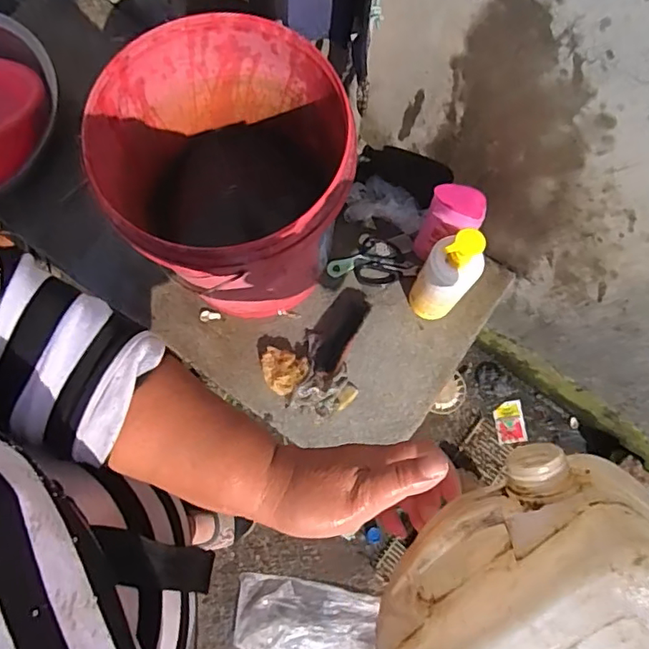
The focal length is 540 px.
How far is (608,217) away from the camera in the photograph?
0.727 m

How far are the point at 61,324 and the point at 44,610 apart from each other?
15.3cm

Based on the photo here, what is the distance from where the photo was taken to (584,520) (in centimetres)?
28.8

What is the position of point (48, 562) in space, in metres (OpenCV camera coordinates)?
(-0.128, 0.110, 0.250)

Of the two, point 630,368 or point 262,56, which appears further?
point 630,368

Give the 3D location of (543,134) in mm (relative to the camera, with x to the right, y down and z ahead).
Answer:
(274, -238, 680)

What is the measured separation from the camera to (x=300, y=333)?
3.139ft

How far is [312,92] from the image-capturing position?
732mm

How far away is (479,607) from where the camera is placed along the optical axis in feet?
1.004

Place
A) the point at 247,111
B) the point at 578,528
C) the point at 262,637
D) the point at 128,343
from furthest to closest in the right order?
the point at 262,637, the point at 247,111, the point at 128,343, the point at 578,528

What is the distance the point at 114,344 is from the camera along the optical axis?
1.073 feet

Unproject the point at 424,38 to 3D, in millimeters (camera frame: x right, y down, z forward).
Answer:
(126, -358, 680)

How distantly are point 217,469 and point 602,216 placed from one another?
0.642 meters

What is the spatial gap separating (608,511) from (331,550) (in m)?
1.115

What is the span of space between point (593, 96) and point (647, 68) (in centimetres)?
6.7

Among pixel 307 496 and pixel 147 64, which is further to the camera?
pixel 147 64

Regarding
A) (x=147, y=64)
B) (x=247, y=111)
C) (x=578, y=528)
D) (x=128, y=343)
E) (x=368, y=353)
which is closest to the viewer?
(x=578, y=528)

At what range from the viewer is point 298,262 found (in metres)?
0.777

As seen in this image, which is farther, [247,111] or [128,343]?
[247,111]

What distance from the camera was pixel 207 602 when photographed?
4.133ft

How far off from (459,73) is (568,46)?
0.504ft

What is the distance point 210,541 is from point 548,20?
1.166m

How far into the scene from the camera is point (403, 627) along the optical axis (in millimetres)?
341
